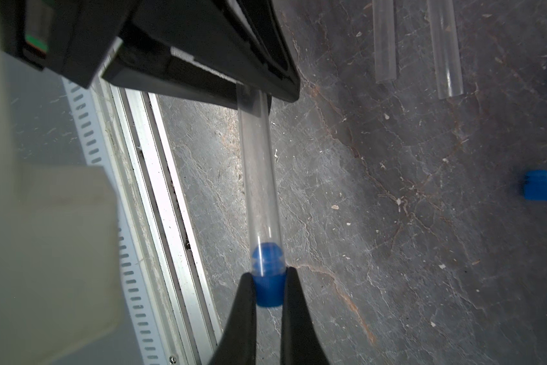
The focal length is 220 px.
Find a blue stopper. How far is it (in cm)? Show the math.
Position in the image: (266, 257)
Edges: (253, 275), (285, 274)
Size in pixels = √((285 − 253)² + (275 − 274)²) = 32 px
Physical size ≈ 1.3 cm
Depth = focal length × physical size / size in pixels = 220 × 1.3 / 32 = 8.9 cm
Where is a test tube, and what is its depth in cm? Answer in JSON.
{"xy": [449, 77], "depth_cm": 17.2}
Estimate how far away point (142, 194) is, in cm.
26.6
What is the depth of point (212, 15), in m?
0.064
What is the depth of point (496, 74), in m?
0.168
